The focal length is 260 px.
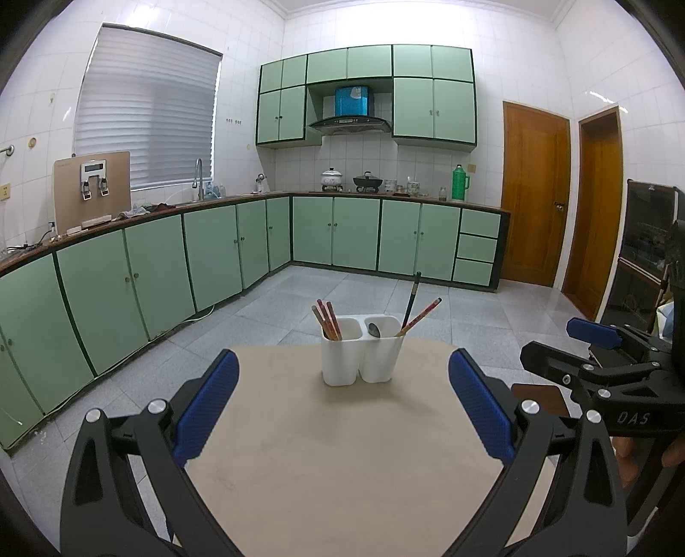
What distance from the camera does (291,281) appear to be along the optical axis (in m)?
2.376

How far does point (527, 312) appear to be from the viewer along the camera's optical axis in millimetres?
1842

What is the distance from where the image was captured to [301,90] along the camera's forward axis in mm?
2215

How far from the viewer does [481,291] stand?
225.4 centimetres

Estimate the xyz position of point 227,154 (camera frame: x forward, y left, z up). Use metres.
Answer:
(2.237, 1.177, 1.266)

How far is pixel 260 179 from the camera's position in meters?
2.701

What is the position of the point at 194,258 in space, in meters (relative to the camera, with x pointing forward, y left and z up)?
(1.515, 0.980, 0.150)

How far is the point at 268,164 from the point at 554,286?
379.5cm

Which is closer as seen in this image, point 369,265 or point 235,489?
point 235,489

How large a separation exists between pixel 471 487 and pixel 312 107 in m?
3.105

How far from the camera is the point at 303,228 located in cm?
265.6

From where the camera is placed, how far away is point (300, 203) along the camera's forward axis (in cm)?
256.4

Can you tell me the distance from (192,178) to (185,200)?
236mm

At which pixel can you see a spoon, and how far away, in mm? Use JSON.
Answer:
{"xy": [373, 329], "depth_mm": 442}

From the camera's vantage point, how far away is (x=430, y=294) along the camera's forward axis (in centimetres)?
217.7

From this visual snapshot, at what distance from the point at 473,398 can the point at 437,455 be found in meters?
0.346

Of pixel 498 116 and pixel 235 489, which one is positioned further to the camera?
pixel 498 116

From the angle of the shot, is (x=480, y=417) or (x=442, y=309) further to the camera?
(x=442, y=309)
